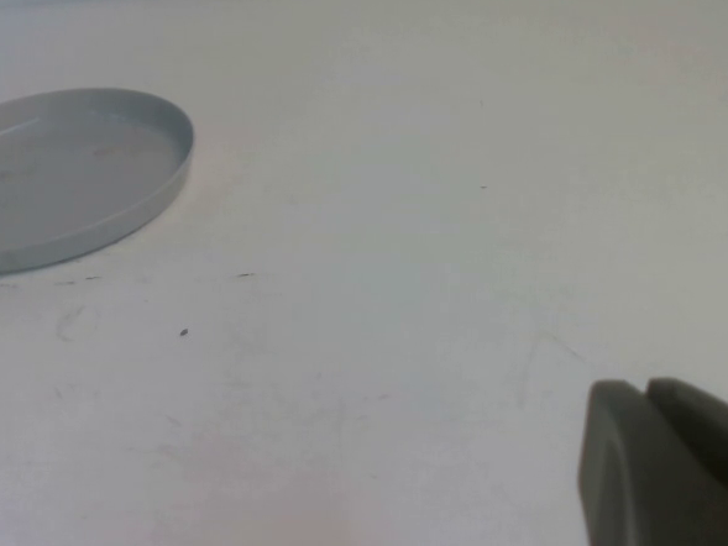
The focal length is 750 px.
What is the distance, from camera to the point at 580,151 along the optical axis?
46.5 centimetres

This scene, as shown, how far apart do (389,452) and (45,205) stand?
27.4 cm

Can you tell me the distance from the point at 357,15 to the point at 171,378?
445 millimetres

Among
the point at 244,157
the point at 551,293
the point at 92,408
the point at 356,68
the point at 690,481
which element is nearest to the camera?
the point at 690,481

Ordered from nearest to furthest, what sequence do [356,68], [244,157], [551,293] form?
[551,293] < [244,157] < [356,68]

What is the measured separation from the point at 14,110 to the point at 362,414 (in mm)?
368

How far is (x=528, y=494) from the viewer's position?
0.27 metres

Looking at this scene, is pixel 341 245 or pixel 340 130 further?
pixel 340 130

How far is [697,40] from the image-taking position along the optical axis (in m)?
0.59

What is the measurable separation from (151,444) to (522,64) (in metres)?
0.41

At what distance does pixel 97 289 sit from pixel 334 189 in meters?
0.15

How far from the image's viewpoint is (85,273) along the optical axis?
392 millimetres

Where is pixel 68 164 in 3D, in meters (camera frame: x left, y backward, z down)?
(0.188, -0.481, -0.069)

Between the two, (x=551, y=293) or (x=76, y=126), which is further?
(x=76, y=126)

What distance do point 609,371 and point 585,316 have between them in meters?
0.04

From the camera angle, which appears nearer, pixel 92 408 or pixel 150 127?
pixel 92 408

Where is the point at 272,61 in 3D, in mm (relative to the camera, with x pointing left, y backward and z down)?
(72, -602, -168)

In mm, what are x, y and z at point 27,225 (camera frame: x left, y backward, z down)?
(191, -430, -27)

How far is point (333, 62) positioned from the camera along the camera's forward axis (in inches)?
23.34

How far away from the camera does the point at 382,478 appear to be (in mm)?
281

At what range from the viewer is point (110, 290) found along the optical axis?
14.96 inches

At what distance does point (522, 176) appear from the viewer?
446 millimetres

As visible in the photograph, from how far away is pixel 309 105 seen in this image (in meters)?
0.54
